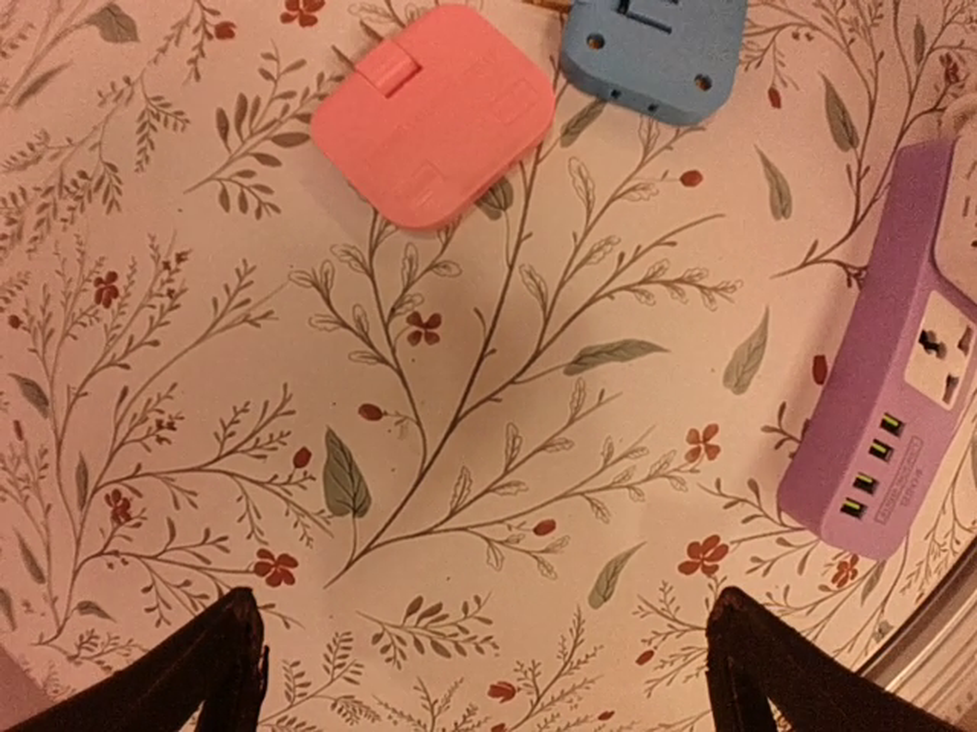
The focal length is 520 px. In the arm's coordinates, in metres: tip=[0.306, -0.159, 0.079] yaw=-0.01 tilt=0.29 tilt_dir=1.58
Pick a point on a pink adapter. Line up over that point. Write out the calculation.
Pink adapter: at (443, 107)
Spot straight below the gripper: (487, 481)
Offset right in the image ≈ -0.013 m
Offset up in the image ≈ 0.118 m
Image right, in the arm's axes = (cos(yaw), sin(yaw)) = (cos(-0.01), sin(-0.01)) = (1.000, -0.010)
Image up, in the arm's axes = (-sin(yaw), cos(yaw)) = (0.010, 1.000)
Move = offset right · image right + offset up · image up = -0.013 · (1.000, -0.010) + 0.118 · (0.010, 1.000) = (-0.012, 0.118) m
Goal = tip + move = (0.306, -0.159) + (-0.012, 0.118) = (0.294, -0.041) m
Length of the move = √((-0.012)² + 0.118²) = 0.119 m
Lined up already (within 0.02 m)? 0.119 ≥ 0.02, so no
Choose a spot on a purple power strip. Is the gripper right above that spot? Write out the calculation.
Purple power strip: at (863, 517)
Spot straight below the gripper: (487, 481)
Offset right in the image ≈ 0.131 m
Offset up in the image ≈ -0.009 m
Image right, in the arm's axes = (cos(yaw), sin(yaw)) = (cos(-0.01), sin(-0.01)) = (1.000, -0.010)
Image up, in the arm's axes = (-sin(yaw), cos(yaw)) = (0.010, 1.000)
Move = offset right · image right + offset up · image up = 0.131 · (1.000, -0.010) + (-0.009) · (0.010, 1.000) = (0.131, -0.010) m
Goal = tip + move = (0.306, -0.159) + (0.131, -0.010) = (0.437, -0.169) m
Length of the move = √(0.131² + (-0.010)²) = 0.131 m
Lined up (within 0.02 m)? 0.131 ≥ 0.02, so no
